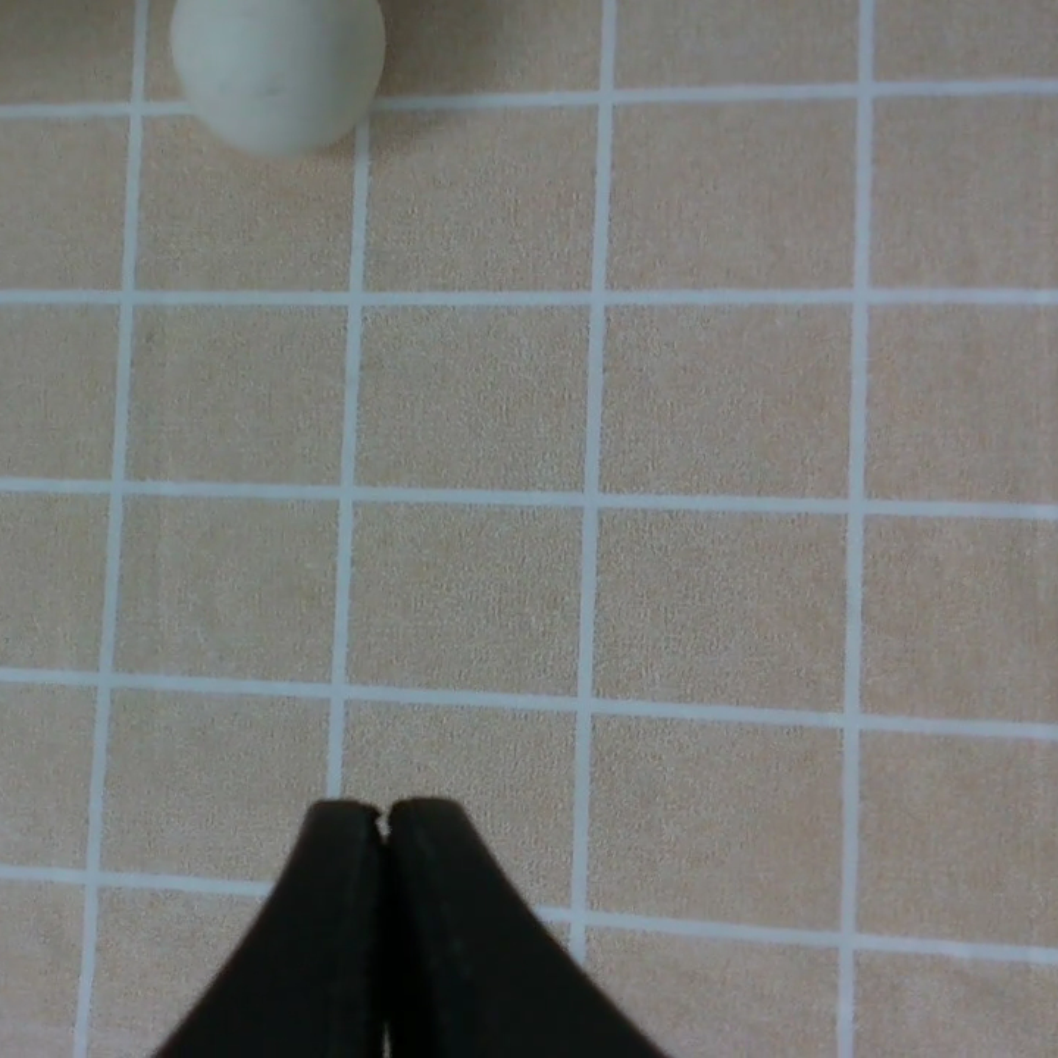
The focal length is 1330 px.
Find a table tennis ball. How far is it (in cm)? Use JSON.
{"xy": [274, 56], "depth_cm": 23.7}
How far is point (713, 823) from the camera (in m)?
0.250
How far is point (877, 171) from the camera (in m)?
0.252
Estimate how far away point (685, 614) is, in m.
0.253
